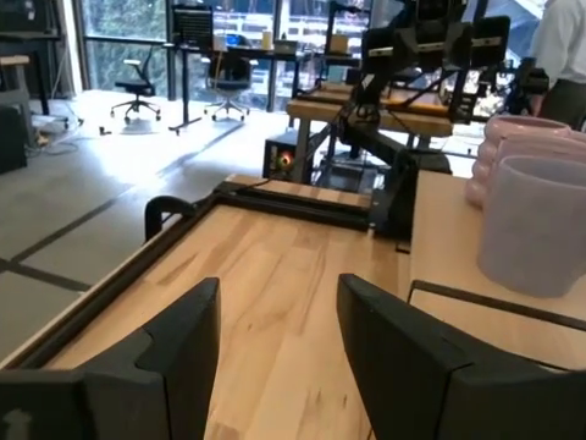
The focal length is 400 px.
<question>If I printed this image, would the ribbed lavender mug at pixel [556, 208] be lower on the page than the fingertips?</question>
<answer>no</answer>
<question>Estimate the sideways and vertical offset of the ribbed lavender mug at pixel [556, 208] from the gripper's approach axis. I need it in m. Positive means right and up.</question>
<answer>[+0.223, -0.032]</answer>
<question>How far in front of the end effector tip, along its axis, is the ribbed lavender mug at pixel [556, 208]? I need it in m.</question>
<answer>0.181</answer>
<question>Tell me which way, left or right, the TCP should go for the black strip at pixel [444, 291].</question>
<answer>right</answer>
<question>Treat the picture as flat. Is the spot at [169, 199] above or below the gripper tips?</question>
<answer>above</answer>
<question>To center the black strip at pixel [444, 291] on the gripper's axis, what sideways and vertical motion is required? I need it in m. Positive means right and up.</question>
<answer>[+0.163, -0.113]</answer>
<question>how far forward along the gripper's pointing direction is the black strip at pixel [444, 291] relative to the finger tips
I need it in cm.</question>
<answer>20.0</answer>
